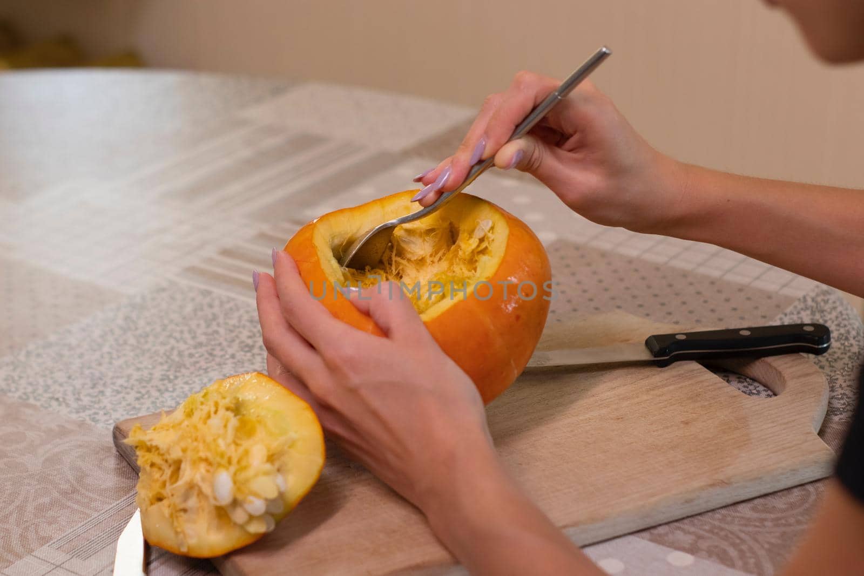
(1) larger object among the orange pumpkin seen at (443, 278) and the metal spoon?
a: the metal spoon b: the orange pumpkin
Solution: a
(2) How long does the spoon handle seen at (525, 125) measure from end to end?
a: 10.8 inches b: 5.5 inches
Solution: b
(3) Please report the distance between the lens and the orange pumpkin seen at (443, 278).
a: 54.6 inches b: 28.8 inches c: 103.5 inches
Solution: b
